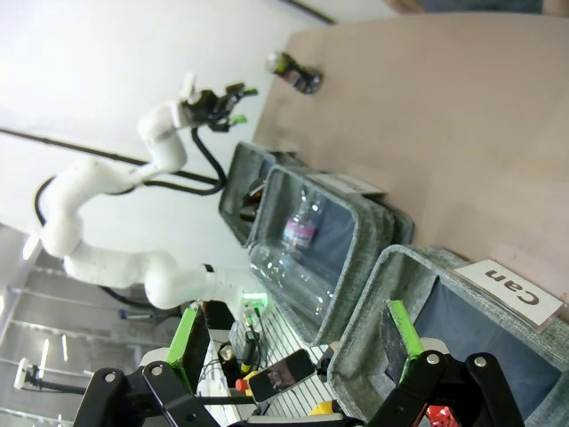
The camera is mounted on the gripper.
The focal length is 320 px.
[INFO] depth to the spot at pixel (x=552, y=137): 26.0cm
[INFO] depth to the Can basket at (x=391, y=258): 35.7cm
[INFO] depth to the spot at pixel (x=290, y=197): 66.0cm
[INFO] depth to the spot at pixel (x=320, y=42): 76.4cm
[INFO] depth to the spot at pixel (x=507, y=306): 22.5cm
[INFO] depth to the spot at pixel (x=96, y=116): 123.6cm
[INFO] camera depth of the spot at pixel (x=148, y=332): 341.9cm
